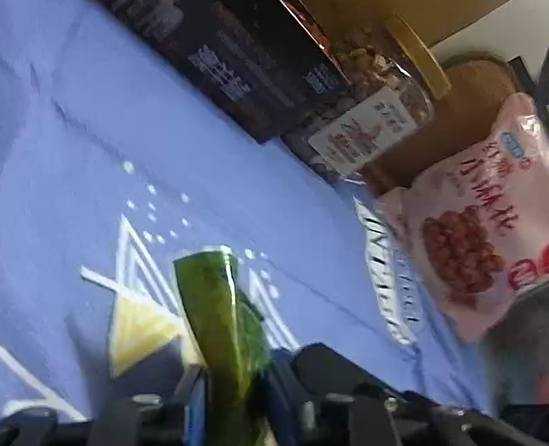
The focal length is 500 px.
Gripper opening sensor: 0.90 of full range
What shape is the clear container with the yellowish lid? Roughly cylindrical, like a jar
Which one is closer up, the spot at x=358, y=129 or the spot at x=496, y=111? Weighing the spot at x=358, y=129 against the spot at x=496, y=111 for camera distance, the nearer is the spot at x=358, y=129.
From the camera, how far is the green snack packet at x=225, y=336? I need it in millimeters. Seen from the camera, the green snack packet at x=225, y=336 lies at a depth of 137 millimeters.
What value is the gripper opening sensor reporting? 0.90 of full range
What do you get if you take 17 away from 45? 28
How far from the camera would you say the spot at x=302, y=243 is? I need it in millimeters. Looking through the camera, the spot at x=302, y=243 is about 330 millimeters away.
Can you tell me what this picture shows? A dark gripper is at a shiny green item above a patterned blue cloth, with a dark box, a clear jar and a pink bag of food behind it.
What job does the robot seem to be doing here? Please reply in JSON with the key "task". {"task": "gripping or picking up a small green item from a cloth-covered table"}
